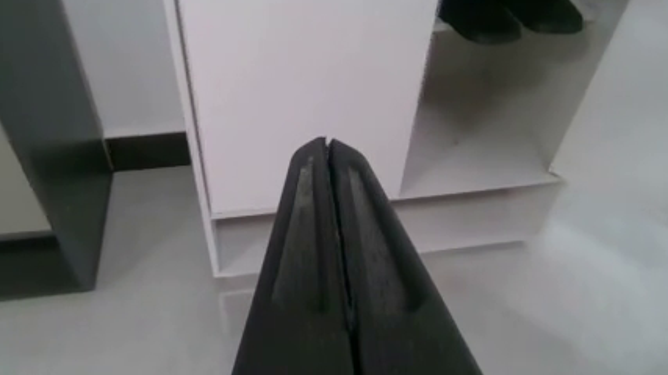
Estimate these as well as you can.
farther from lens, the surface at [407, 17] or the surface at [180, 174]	the surface at [180, 174]
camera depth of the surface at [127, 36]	77 centimetres
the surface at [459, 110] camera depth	86 centimetres
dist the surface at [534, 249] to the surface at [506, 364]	22 centimetres
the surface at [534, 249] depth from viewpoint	87 centimetres
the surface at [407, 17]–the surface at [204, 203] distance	33 centimetres
